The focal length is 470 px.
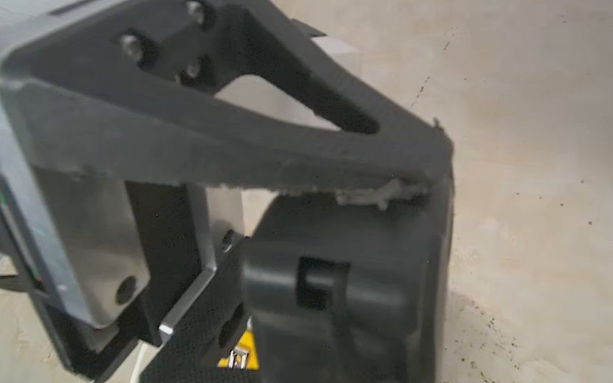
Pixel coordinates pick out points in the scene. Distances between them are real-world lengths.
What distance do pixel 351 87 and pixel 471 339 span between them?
30.3 centimetres

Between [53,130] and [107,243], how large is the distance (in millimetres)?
35

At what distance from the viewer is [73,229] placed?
0.352ft

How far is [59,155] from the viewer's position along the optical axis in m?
0.09

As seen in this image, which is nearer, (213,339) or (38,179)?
(38,179)

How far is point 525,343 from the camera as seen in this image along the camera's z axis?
0.34m

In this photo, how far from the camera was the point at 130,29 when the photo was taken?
9.4cm

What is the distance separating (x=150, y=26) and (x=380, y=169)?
0.05 meters

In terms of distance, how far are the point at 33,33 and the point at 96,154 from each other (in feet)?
0.08

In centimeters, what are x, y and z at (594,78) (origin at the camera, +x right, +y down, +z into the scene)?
(24.4, -8.9, 38.4)

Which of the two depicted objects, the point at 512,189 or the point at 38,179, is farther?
the point at 512,189

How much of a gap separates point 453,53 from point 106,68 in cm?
42.8

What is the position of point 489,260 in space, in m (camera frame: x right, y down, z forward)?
(0.145, 0.051, 0.371)

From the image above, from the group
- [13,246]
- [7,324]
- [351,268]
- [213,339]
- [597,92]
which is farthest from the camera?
[7,324]

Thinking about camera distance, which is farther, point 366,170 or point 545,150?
point 545,150

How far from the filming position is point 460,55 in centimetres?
45.4

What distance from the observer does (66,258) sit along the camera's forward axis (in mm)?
109

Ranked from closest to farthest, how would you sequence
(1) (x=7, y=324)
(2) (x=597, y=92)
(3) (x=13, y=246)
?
(3) (x=13, y=246) < (2) (x=597, y=92) < (1) (x=7, y=324)

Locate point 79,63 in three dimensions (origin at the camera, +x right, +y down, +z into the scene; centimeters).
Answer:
(-4.0, -2.2, 8.6)

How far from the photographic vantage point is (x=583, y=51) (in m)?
0.40

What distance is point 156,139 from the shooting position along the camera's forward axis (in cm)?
8.5

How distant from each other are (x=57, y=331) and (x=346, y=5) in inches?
19.58

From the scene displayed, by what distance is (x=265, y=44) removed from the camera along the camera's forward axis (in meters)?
0.11
